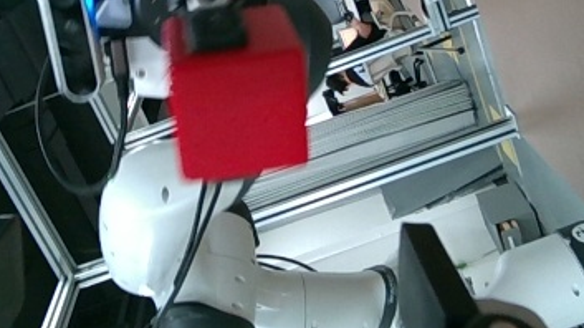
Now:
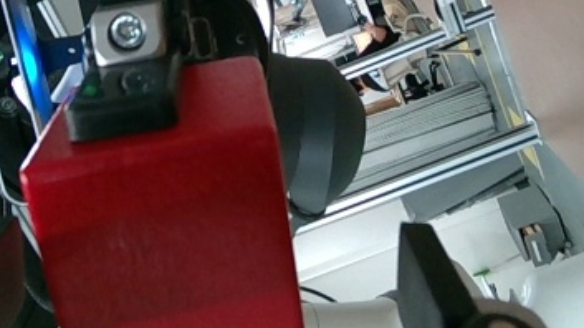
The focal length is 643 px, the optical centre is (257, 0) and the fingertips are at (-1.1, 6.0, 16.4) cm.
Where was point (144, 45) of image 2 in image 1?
out of view
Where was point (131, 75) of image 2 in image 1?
[216, 15]
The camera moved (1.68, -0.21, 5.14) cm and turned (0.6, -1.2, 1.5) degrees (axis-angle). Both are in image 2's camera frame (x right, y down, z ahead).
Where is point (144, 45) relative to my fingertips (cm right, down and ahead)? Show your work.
In image 1: out of view, so can't triangulate
Depth ≈ 15.4 cm
Right of the camera = (x - centre x) * depth / focal length = (144 - 257) * 15.4 / 643 = -2.7 cm
Down from the camera = (y - centre y) * depth / focal length = (45 - 0) * 15.4 / 643 = 1.1 cm
Offset = (right, down, depth) - fingertips = (-2.7, 1.1, 15.4) - (-1.1, 6.0, 16.4) = (-1.6, -4.9, -1.0) cm
If I closed now, would that point be between the fingertips? no
